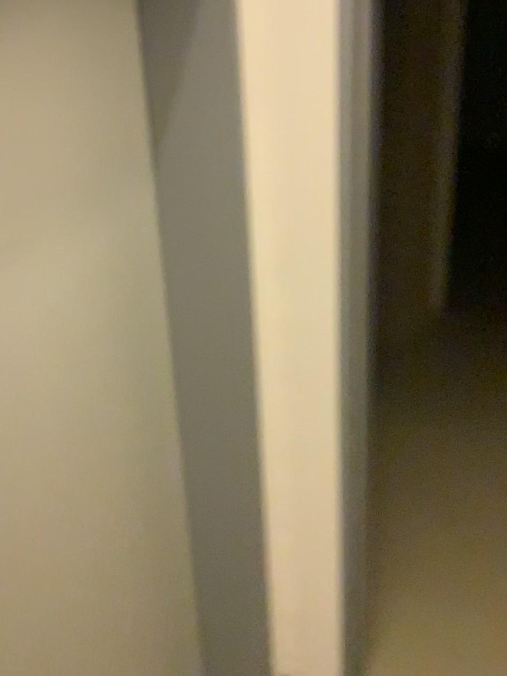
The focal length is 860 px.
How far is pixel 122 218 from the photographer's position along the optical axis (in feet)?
5.47

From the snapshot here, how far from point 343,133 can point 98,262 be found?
0.55m

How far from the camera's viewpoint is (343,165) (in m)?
1.75

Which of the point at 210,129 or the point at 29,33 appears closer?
the point at 29,33

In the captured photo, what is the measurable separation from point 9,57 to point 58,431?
65 centimetres

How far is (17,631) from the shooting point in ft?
5.09

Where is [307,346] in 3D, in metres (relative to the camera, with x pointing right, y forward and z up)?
(0.12, 1.98, -0.02)

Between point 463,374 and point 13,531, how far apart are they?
2.89 m

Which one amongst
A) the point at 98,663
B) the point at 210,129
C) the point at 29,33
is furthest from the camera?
the point at 98,663

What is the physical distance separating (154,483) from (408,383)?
218 cm

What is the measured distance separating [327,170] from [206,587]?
1142 mm

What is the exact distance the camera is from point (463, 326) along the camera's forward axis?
4.39 m

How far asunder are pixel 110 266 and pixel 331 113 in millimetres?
533

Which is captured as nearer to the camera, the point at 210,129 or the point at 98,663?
the point at 210,129

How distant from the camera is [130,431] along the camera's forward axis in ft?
5.96

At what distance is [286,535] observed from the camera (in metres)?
2.29

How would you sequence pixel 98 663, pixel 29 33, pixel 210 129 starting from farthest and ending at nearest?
pixel 98 663
pixel 210 129
pixel 29 33

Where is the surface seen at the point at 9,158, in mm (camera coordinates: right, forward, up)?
(-373, 1295, 276)

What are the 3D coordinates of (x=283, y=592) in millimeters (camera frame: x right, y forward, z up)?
(80, 2383, -687)

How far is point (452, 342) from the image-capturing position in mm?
4246

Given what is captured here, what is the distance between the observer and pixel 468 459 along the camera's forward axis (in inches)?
137

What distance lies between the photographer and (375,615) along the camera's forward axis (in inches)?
110

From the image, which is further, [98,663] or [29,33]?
[98,663]
